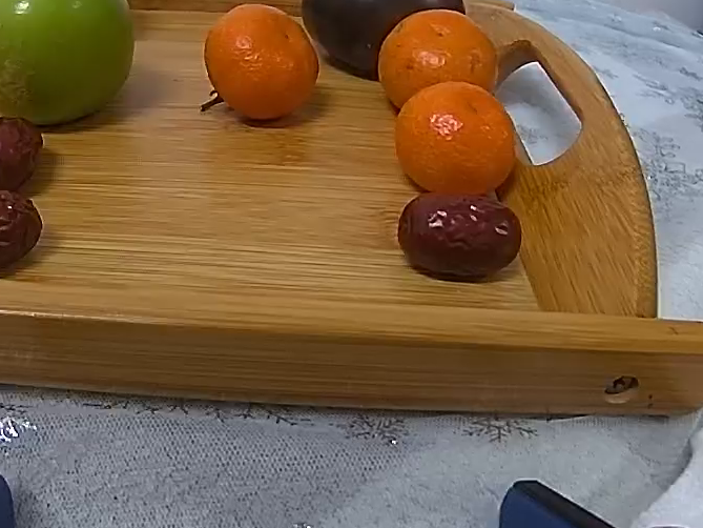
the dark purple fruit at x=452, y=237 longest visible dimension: 0.031m
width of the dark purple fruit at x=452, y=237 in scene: 0.021m
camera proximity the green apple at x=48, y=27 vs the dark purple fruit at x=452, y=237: the dark purple fruit
